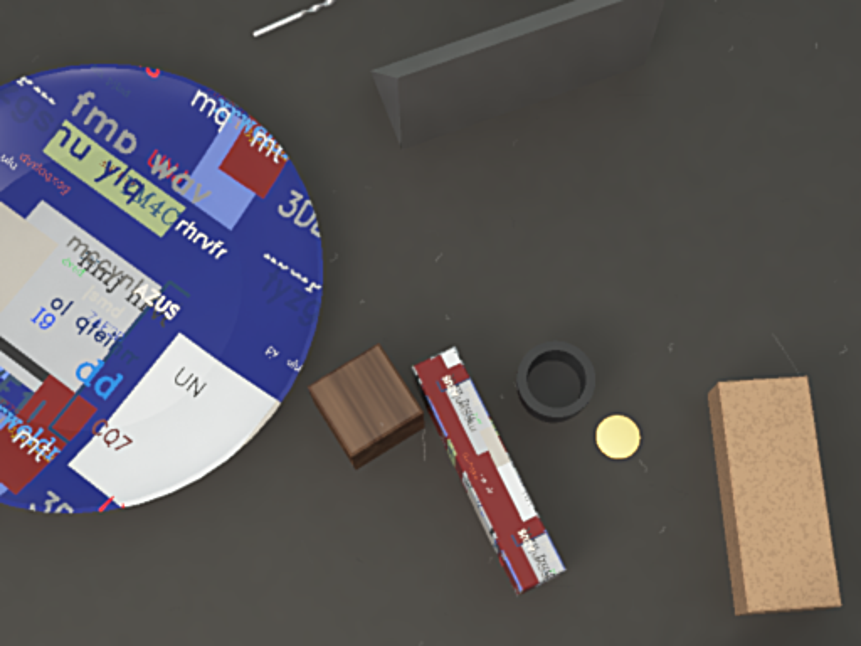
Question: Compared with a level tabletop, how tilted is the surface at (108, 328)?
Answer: Approximately 0°.

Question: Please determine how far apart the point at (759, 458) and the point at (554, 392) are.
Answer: Approximately 9.9 cm.

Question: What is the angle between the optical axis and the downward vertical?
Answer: Approximately 16°.

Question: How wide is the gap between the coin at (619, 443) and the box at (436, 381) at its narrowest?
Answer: Approximately 4.4 cm.

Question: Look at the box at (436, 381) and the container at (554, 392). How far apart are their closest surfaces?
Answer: Approximately 1.9 cm.

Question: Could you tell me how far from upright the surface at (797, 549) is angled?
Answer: Approximately 90°.

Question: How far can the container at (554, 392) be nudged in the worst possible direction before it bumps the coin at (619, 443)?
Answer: Approximately 1.1 cm.

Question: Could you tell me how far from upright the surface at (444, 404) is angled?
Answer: Approximately 89°.

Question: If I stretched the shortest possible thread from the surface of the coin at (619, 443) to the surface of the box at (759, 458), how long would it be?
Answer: Approximately 3.4 cm.

